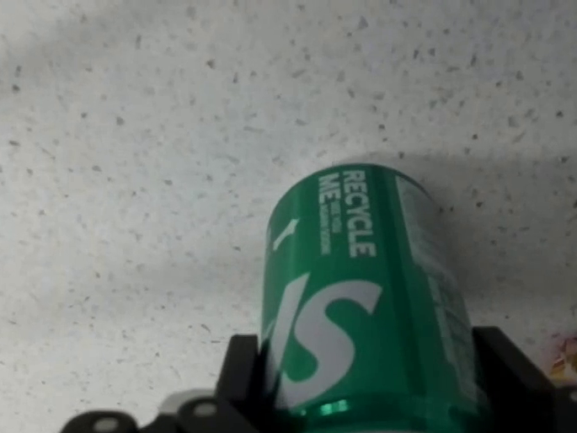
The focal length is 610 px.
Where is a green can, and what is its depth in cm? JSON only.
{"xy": [369, 373], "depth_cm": 12.9}
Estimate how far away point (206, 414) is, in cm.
12.0
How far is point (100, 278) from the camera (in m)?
0.24
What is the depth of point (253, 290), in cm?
23.8
